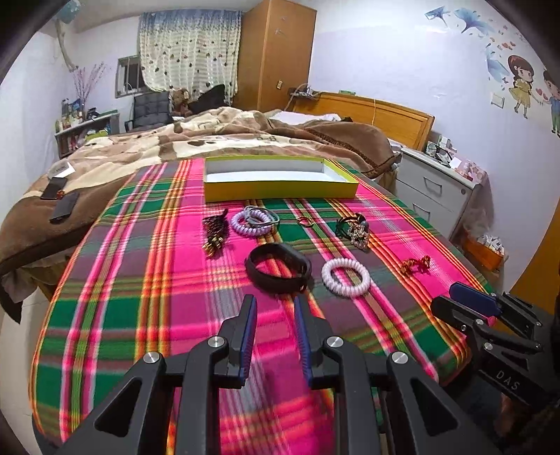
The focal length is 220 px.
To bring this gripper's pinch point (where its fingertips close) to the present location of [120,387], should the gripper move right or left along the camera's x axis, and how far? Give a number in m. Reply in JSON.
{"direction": "left", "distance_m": 0.052}

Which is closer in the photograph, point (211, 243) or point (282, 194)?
point (211, 243)

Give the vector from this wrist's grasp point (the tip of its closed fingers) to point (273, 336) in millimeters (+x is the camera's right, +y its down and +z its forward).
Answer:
(-3, 37, 29)

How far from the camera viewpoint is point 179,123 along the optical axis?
44.60 inches

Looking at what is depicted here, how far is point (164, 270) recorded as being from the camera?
0.199 m

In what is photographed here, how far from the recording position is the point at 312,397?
121 millimetres

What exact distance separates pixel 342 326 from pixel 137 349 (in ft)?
0.563

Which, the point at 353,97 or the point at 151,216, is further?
the point at 353,97

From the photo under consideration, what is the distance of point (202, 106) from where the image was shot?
6.583ft

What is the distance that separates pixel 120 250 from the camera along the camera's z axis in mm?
210

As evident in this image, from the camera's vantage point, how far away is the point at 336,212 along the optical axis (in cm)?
33.8

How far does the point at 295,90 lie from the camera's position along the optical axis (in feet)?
5.805

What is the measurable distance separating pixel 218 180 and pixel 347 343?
1.273 ft

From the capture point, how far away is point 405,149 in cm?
83.7

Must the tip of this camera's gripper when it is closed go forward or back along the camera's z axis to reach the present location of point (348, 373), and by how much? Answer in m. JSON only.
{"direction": "back", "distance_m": 0.070}

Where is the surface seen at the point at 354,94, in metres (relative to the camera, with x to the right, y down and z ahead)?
(0.650, -1.267, 1.404)

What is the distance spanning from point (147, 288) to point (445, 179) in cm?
106.4

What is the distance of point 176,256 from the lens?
8.58 inches

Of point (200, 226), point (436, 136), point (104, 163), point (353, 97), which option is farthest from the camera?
point (353, 97)

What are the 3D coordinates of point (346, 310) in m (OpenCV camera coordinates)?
(0.063, 0.061, 0.185)

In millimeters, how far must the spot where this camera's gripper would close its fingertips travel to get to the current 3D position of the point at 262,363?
53

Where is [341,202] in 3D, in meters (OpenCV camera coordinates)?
(0.117, -0.078, 0.376)

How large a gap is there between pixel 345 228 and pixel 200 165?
1.203 feet

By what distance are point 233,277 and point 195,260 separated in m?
0.048

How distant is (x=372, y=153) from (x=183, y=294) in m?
1.017

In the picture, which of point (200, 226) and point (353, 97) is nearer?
point (200, 226)

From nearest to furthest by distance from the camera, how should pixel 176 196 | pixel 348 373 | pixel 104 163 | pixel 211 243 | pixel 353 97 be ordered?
pixel 348 373 → pixel 211 243 → pixel 176 196 → pixel 104 163 → pixel 353 97
